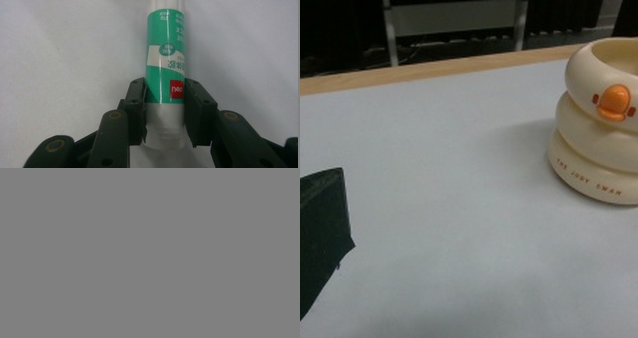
between the spot at pixel (269, 32) and the spot at pixel (235, 131) which is further from camera
the spot at pixel (269, 32)
hey which is further back, the spot at pixel (249, 97) or the green-and-white glue stick at (166, 66)
the spot at pixel (249, 97)
Assess if the spot at pixel (58, 56) is at a larger distance from the camera than the spot at pixel (142, 113). Answer yes or no.
yes
